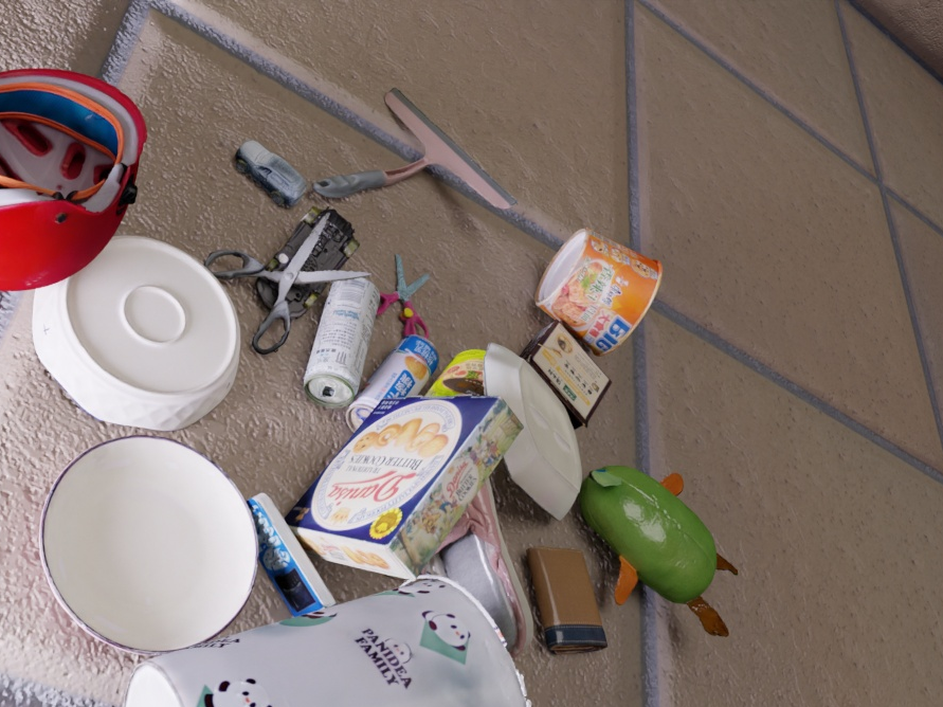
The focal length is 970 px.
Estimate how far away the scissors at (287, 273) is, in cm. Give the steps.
Edges: (251, 342), (370, 274)
Real size across the line of sight ~ 14.5 cm
Size in pixels = sqrt((370 - 251)**2 + (342 - 274)**2) = 137 px
Distance = focal length * real size / size in pixels = 970 * 14.5 / 137 = 102.7 cm
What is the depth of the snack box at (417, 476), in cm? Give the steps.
Edges: (472, 396), (340, 564)
Real size across the line of sight ~ 19.7 cm
Size in pixels = sqrt((472 - 340)**2 + (564 - 396)**2) = 214 px
Distance = focal length * real size / size in pixels = 970 * 19.7 / 214 = 89.3 cm
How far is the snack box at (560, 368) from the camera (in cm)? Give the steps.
Edges: (539, 331), (596, 408)
Real size across the line of sight ~ 12.1 cm
Size in pixels = sqrt((596 - 539)**2 + (408 - 331)**2) = 96 px
Distance = focal length * real size / size in pixels = 970 * 12.1 / 96 = 122.3 cm
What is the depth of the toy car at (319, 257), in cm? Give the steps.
Edges: (343, 216), (267, 309)
Real size across the line of sight ~ 13.4 cm
Size in pixels = sqrt((343 - 267)**2 + (309 - 216)**2) = 120 px
Distance = focal length * real size / size in pixels = 970 * 13.4 / 120 = 108.3 cm
